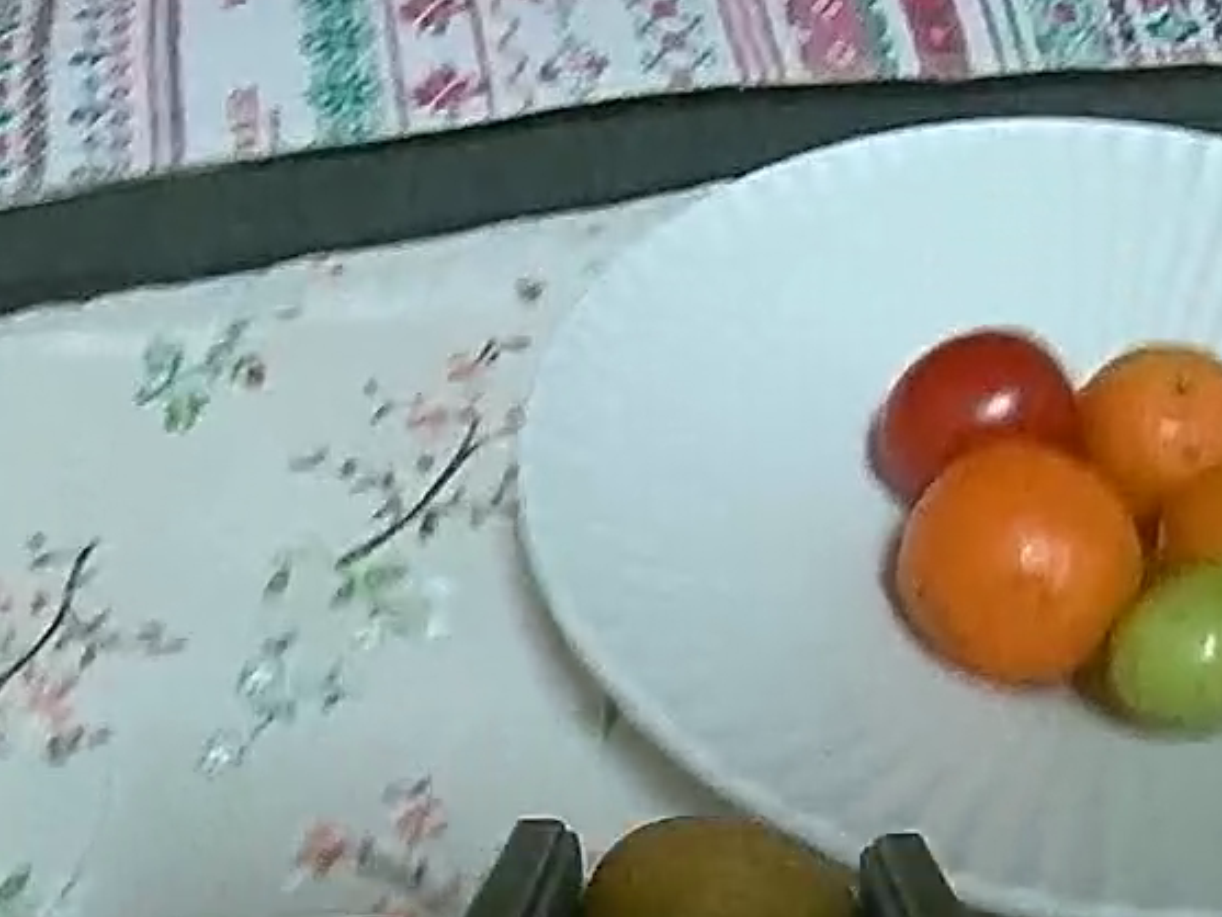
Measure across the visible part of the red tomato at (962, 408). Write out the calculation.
True size ≈ 3.8 cm
Endpoints: (871, 435), (1067, 379)
Size in the image = √((1067 - 871)² + (435 - 379)²) = 204 px
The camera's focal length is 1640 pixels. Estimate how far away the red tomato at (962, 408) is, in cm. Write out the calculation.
Depth = focal length · true size / size in the image = 1640 · 3.8 / 204 = 30.5 cm
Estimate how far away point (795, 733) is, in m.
0.249
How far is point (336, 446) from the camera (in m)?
0.335
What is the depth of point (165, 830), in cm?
26.8
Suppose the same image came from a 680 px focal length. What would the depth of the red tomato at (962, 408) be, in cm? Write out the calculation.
Depth = focal length · true size / size in the image = 680 · 3.8 / 204 = 12.7 cm
